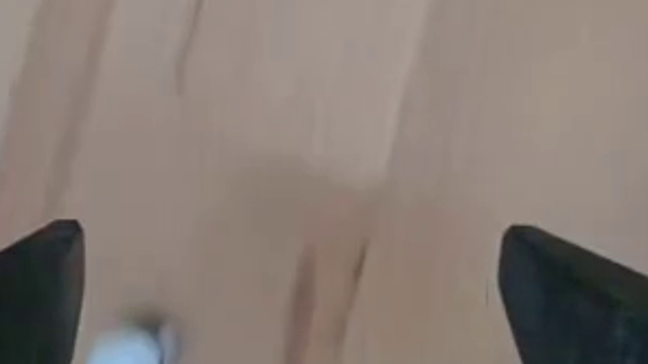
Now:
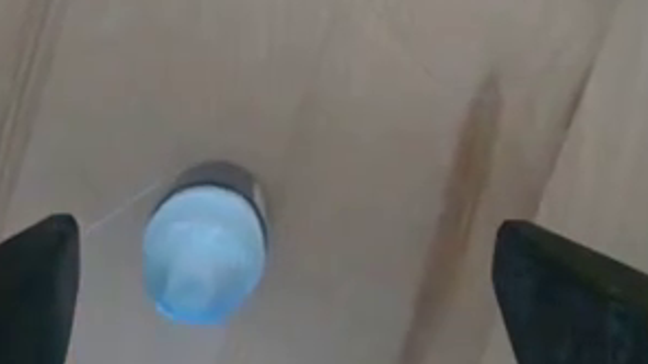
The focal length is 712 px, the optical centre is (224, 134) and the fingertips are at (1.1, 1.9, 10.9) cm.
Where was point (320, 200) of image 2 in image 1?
[209, 331]
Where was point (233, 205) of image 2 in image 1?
[141, 336]
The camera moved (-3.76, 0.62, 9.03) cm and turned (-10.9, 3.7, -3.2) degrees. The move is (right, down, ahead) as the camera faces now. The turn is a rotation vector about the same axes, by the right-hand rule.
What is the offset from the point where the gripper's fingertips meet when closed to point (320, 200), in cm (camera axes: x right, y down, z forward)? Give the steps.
Same point in image 1: (209, 331)
Lens distortion: small
Without the rotation = (209, 331) rotated by (10.9, -3.7, 3.2) degrees = (157, 189)
Disparity in x = 157 - 320 = -163 px
Pixels from centre = 157 - 224 = -67 px
Depth = (focal length * move right - pixels from centre * move ahead) / disparity = (712 * (-3.76) - (-67) * 9.03) / (-163) = (-2677.12 - (-605.01)) / (-163) = -2072.11 / (-163) = 12.7 cm
Right of the camera = (x - centre x) * depth / focal length = (320 - 224) * 12.7 / 712 = 1.7 cm
Down from the camera = (y - centre y) * depth / focal length = (200 - 134) * 12.7 / 712 = 1.2 cm
From the fingertips = (right, down, depth) - fingertips = (1.7, 1.2, 12.7) - (1.1, 1.9, 10.9) = (0.6, -0.7, 1.8) cm
Is that point where the fingertips would close? no
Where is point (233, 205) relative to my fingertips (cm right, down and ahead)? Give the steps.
Same point in image 1: (141, 336)
Lens distortion: small
Without the rotation = (141, 336) rotated by (10.9, -3.7, 3.2) degrees = (90, 191)
Disparity in x = 90 - 233 = -143 px
Pixels from centre = 90 - 224 = -134 px
Depth = (focal length * move right - pixels from centre * move ahead) / disparity = (712 * (-3.76) - (-134) * 9.03) / (-143) = (-2677.12 - (-1210.02)) / (-143) = -1467.1 / (-143) = 10.3 cm
Right of the camera = (x - centre x) * depth / focal length = (233 - 224) * 10.3 / 712 = 0.1 cm
Down from the camera = (y - centre y) * depth / focal length = (205 - 134) * 10.3 / 712 = 1.0 cm
From the fingertips = (right, down, depth) - fingertips = (0.1, 1.0, 10.3) - (1.1, 1.9, 10.9) = (-1.0, -0.9, -0.6) cm
Is that point where the fingertips would close? yes
